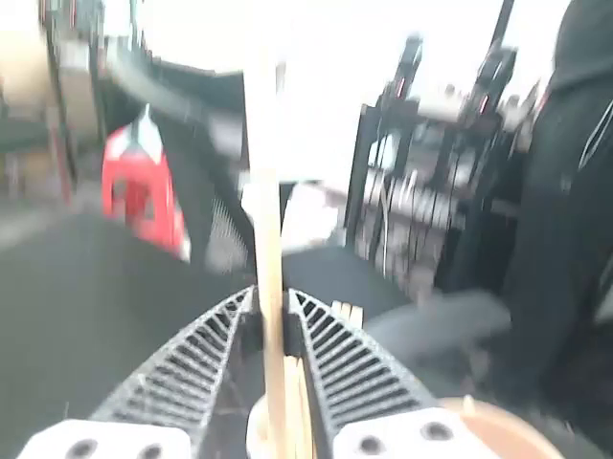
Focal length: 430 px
Can you tell how far point (18,193) is from the camera? Answer in a sentence. Answer: Relative to the camera, point (18,193) sits at a depth of 188.4 centimeters.
Calculate the distance from point (40,340) to point (103,271). Answer in a sentence. Answer: From point (40,340) to point (103,271) it is 12.1 centimeters.
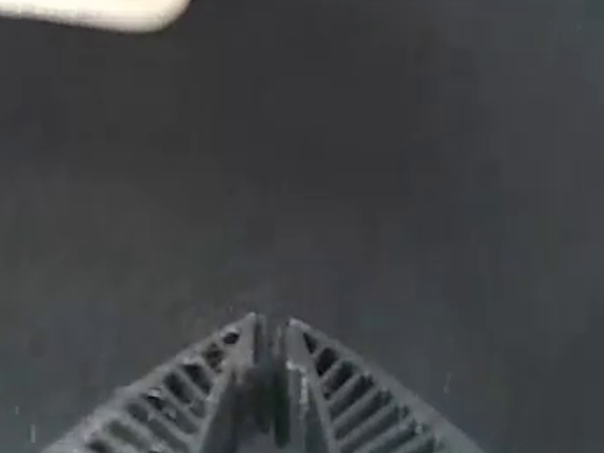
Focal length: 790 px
Can you tell how far point (469,11) is from the camera? Answer in a sentence. Answer: Relative to the camera, point (469,11) sits at a depth of 27.3 centimeters.
Calculate the distance from point (307,237) to point (236,155). Answer in a sentence. Answer: From point (307,237) to point (236,155) it is 3.6 centimeters.
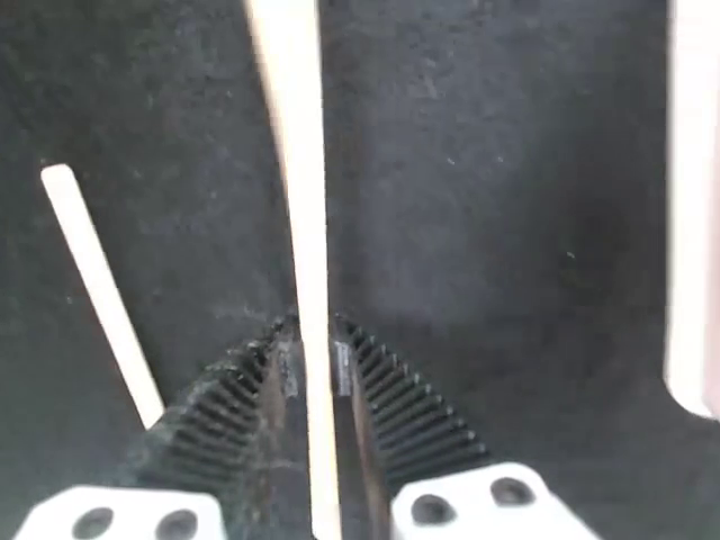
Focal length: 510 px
Can you tell how far point (35,270) is from the camera? Answer in a sentence. Answer: Relative to the camera, point (35,270) sits at a depth of 12.0 centimeters.
Calculate the distance from point (35,270) to point (160,333). Answer in a sentence. Answer: From point (35,270) to point (160,333) it is 3.2 centimeters.
